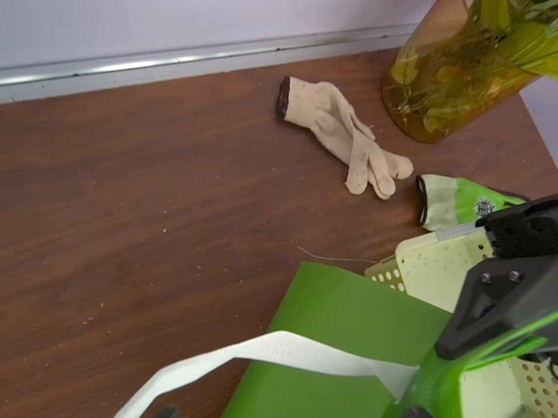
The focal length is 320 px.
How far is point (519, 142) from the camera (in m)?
0.618
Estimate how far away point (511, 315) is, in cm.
17.4
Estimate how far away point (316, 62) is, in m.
0.499
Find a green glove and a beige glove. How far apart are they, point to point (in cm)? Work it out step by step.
Green glove: at (456, 206), depth ≈ 49.0 cm
Beige glove: at (339, 135), depth ≈ 45.7 cm
Difference in the image plane ≈ 20.2 cm
Depth difference = 49.0 - 45.7 = 3.3 cm
Total distance = √(difference in the image plane² + depth difference²) = √(20.2² + 3.3²) = 20.5 cm
